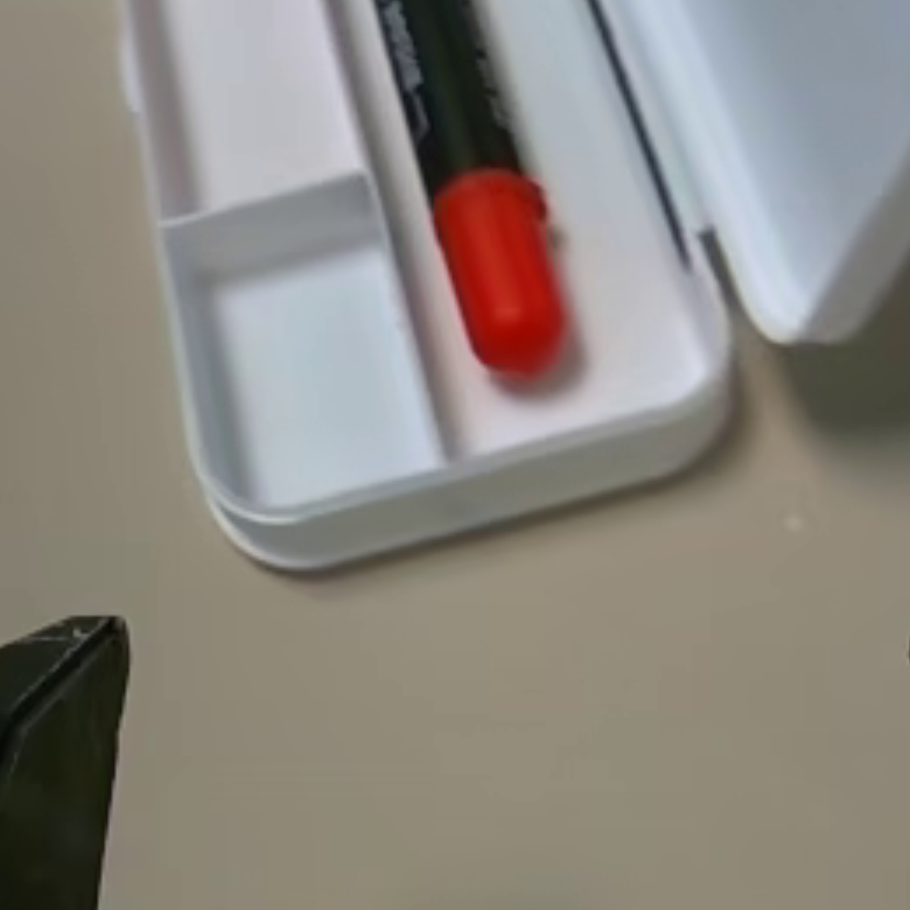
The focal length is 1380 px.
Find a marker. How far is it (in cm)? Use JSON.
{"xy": [491, 218], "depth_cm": 22.1}
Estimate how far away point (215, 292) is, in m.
0.236
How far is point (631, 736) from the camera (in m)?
0.198
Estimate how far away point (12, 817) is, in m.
0.092
